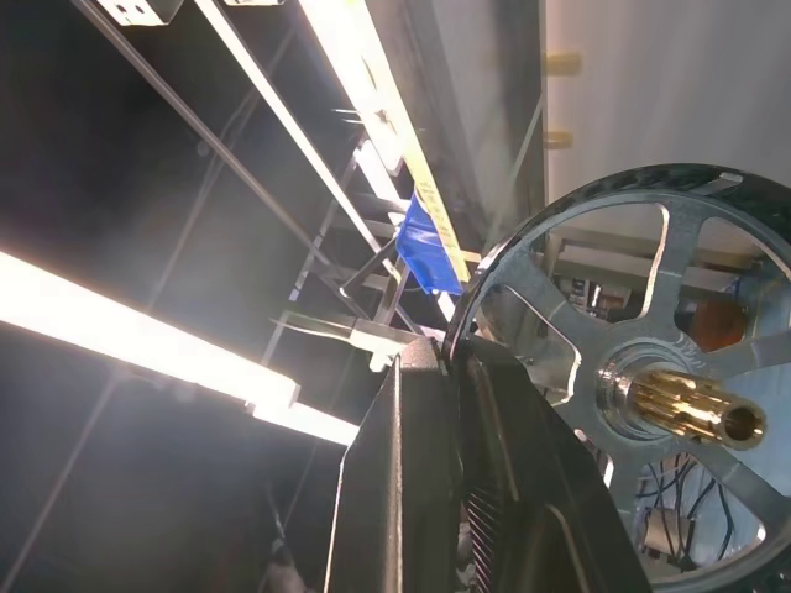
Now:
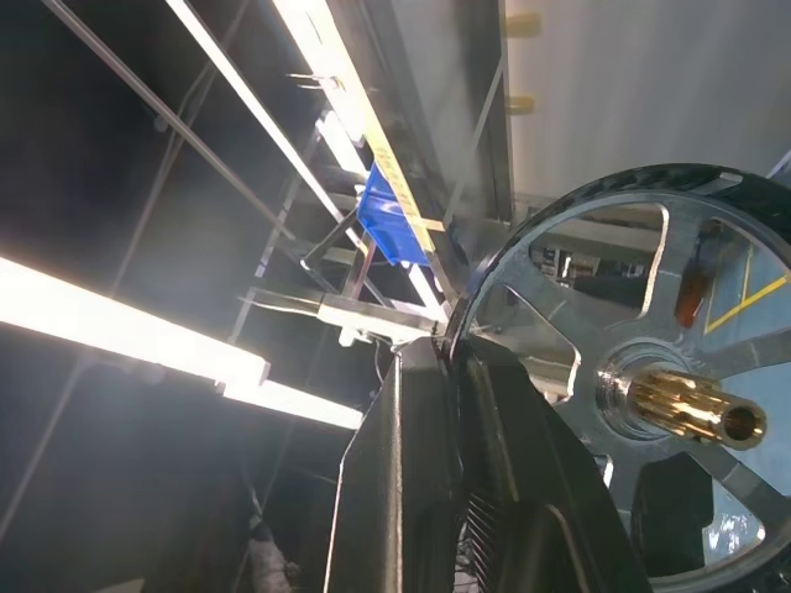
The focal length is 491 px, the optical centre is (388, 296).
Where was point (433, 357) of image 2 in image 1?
on the gripper
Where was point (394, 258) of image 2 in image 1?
[429, 287]
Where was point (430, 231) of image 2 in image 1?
[468, 263]
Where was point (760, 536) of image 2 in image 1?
moved
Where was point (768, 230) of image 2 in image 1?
on the gripper
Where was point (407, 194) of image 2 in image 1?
[447, 227]
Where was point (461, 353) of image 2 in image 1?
on the gripper
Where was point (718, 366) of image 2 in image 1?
on the gripper
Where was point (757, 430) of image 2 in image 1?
on the gripper
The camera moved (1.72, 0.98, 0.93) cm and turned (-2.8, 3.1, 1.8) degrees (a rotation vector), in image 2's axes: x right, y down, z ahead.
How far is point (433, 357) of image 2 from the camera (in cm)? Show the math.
Match in image 1: it moves with the camera, so can't triangulate
Estimated depth ≈ 8.2 cm
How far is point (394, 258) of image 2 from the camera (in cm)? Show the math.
Match in image 1: (429, 287)
Lens distortion: small
Corrected for the turn = (429, 287) rotated by (2.8, -3.1, -1.8) degrees = (402, 262)
Shift in x = 402 - 394 = 8 px, too small to triangulate
Estimated depth ≈ 95.8 cm
